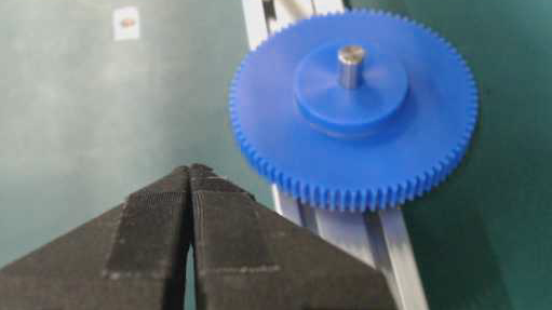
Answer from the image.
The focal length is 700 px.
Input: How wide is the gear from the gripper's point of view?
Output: 0.113 m
